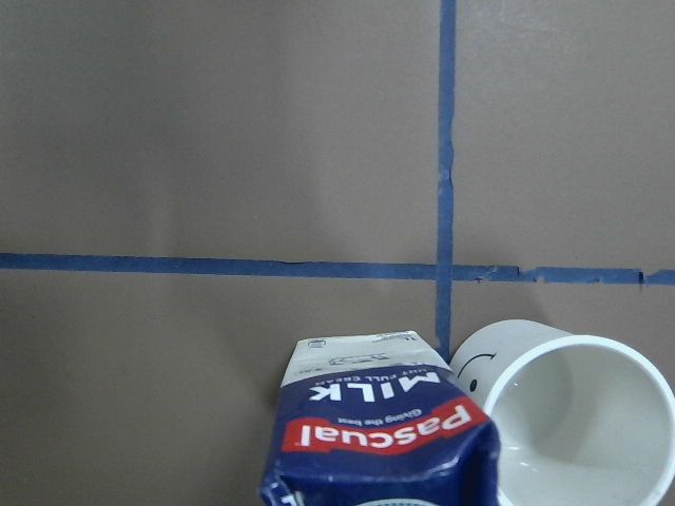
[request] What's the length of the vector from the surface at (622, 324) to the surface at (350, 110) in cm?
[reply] 21.9 centimeters
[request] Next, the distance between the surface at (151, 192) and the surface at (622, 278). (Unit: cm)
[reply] 30.0 centimeters
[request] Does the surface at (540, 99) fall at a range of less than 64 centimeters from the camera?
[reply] Yes
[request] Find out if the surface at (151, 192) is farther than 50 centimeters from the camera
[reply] No
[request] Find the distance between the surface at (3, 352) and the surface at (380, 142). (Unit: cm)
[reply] 26.6 centimeters
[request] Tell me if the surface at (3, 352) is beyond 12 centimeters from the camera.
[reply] Yes
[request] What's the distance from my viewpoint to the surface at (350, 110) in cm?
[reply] 30.5 centimeters
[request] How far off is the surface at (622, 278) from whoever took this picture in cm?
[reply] 31.0 centimeters
